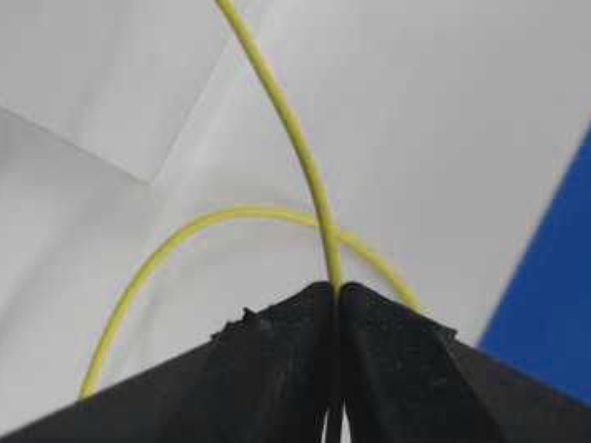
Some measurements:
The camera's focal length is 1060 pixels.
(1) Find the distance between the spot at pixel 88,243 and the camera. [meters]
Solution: 0.233 metres
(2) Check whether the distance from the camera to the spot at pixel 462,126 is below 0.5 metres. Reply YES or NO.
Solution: YES
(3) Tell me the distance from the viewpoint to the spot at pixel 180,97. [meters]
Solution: 0.227 metres
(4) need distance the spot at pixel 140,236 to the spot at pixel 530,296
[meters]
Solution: 0.097 metres
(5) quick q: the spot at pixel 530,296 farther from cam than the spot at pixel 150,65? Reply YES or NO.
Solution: YES
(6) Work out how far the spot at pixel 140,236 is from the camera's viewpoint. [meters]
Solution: 0.236 metres
